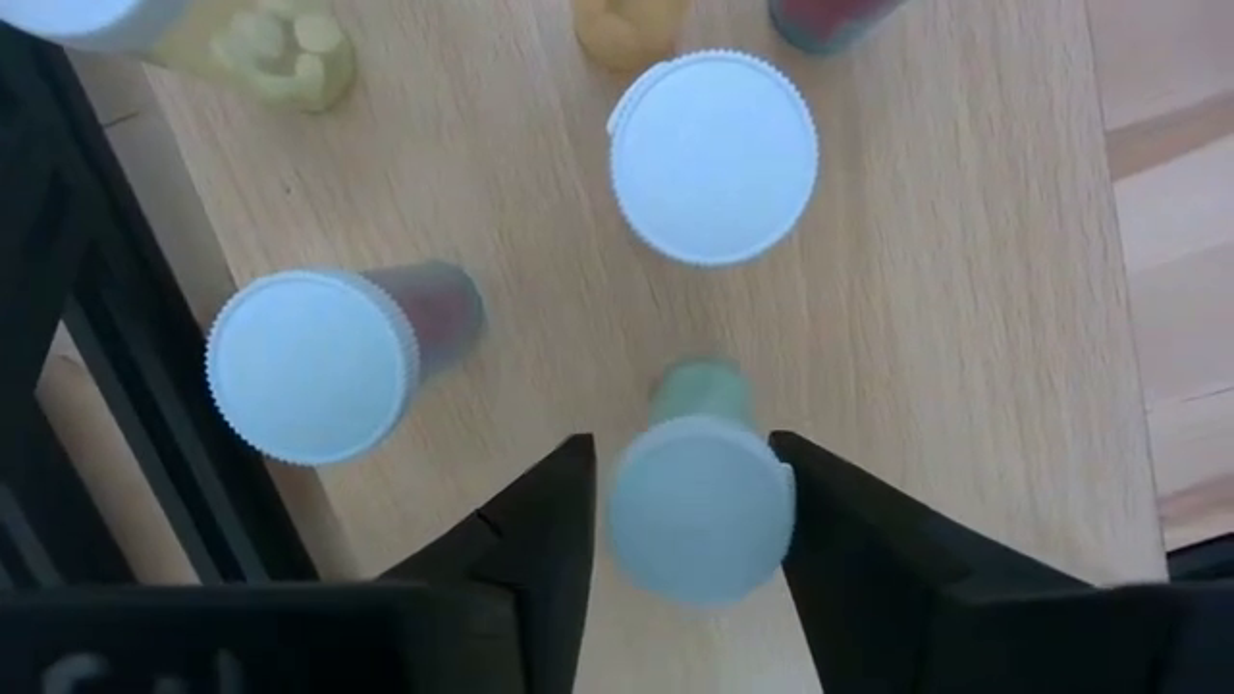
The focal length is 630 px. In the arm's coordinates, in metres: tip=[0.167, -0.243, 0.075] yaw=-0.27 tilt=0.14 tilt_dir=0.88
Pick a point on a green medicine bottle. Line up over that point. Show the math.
Green medicine bottle: pixel (698, 511)
Spot straight below the gripper: (681, 461)
Offset right in the picture ≈ -0.001 m
Offset up in the picture ≈ 0.002 m
Picture right, in the arm's axes = (cos(yaw), sin(yaw)) = (cos(-0.27), sin(-0.27)) = (0.964, -0.267)
Picture up, in the arm's axes = (-sin(yaw), cos(yaw)) = (0.267, 0.964)
Move = offset right × picture right + offset up × picture up = -0.001 × (0.964, -0.267) + 0.002 × (0.267, 0.964) = (0.000, 0.002) m
New position = tip + move = (0.167, -0.243) + (0.000, 0.002) = (0.167, -0.241) m
Distance to move = √(0.000² + 0.002²) = 0.002 m
Lined up before the move (within 0.02 m)? 0.002 < 0.02, so yes
